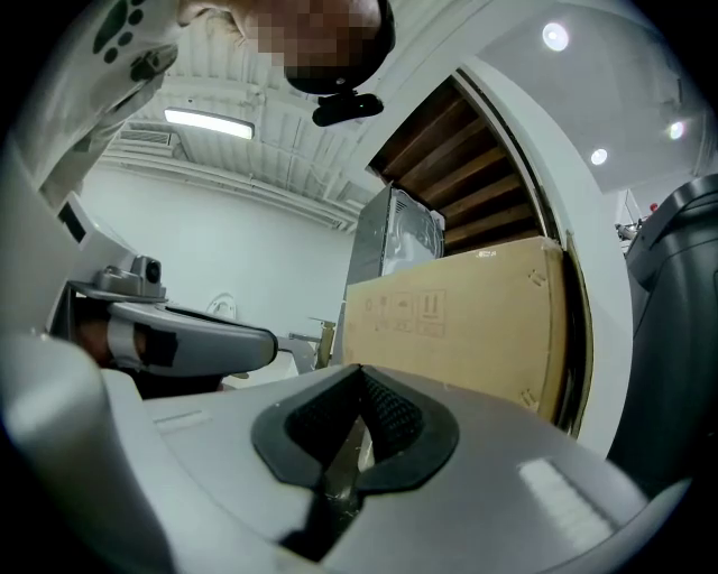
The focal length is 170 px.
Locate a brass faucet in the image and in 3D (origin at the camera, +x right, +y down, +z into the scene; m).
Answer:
(325,340), at (-0.121, 0.193, 0.542)

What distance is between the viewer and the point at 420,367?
23.7 cm

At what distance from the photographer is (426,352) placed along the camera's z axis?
232 mm

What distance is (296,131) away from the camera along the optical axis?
57.52 inches

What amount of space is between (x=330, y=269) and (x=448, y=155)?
7.301ft

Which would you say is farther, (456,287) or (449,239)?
(449,239)

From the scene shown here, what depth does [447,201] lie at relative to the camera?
1.58 meters

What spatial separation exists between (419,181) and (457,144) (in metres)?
0.56

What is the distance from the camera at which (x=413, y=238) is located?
103.9 centimetres

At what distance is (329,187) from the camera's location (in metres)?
1.96

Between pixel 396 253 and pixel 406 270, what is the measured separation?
0.71m

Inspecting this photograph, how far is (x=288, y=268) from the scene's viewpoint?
2.43 metres

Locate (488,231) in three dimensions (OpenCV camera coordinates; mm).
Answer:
(1283, -522, 1442)

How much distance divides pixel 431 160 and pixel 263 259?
8.031ft

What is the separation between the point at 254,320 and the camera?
2.08m

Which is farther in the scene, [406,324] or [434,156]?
[434,156]

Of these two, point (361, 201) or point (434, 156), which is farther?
point (361, 201)

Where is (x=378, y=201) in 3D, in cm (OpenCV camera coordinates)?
(12.1, -59.9, 116.3)
